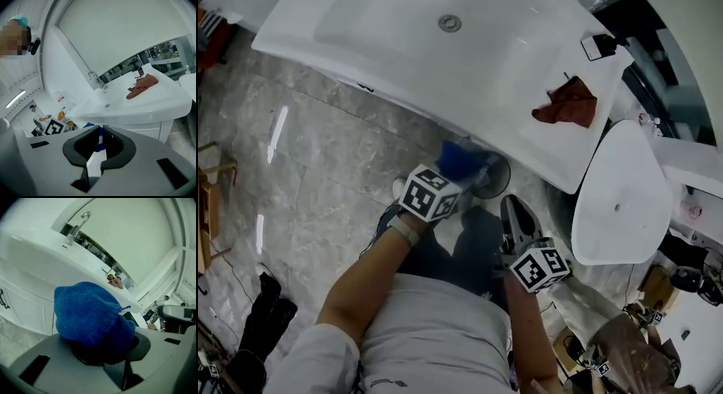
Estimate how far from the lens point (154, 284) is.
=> It's roughly 90.8 cm from the lens.
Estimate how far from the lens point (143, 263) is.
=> It's roughly 73.4 cm from the lens.
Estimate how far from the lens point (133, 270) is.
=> It's roughly 80.5 cm from the lens.
